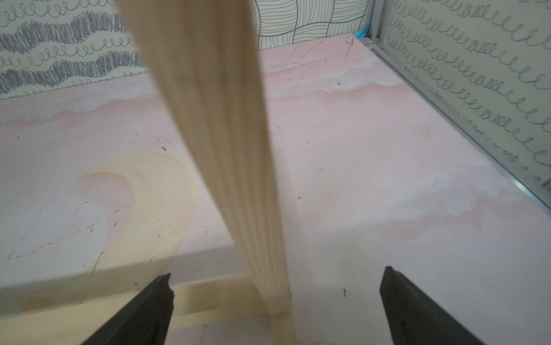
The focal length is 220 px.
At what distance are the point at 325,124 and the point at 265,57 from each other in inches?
7.16

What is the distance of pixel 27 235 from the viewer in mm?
196

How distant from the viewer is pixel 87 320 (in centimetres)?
11.3

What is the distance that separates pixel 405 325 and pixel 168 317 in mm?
95

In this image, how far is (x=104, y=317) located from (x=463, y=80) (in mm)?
422

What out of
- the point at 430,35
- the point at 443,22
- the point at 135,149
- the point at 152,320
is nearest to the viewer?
the point at 152,320

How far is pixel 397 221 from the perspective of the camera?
0.175 metres

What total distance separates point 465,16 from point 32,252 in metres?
0.511

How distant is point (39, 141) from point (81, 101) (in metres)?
0.079

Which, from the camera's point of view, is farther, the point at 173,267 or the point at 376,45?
the point at 376,45

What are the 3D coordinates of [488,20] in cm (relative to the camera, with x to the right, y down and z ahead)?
(24.4, -16.2, 24.2)

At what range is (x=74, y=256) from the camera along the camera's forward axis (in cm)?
18.0

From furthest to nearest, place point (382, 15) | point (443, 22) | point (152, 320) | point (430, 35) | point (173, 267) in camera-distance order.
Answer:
point (382, 15) > point (430, 35) > point (443, 22) > point (173, 267) > point (152, 320)

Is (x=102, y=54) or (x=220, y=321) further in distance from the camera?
(x=102, y=54)

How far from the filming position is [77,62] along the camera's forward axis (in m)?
0.364

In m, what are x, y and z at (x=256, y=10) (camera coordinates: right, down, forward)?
(-0.032, -0.260, 0.363)

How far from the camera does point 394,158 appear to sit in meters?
0.212

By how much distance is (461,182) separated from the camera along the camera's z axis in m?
0.191

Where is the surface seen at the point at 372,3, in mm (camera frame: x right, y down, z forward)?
(178, -288, 385)

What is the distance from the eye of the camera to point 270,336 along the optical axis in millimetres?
139

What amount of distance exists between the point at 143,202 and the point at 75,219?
6.1cm

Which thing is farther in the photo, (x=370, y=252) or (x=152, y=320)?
(x=370, y=252)

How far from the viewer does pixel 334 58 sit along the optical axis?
33.5cm
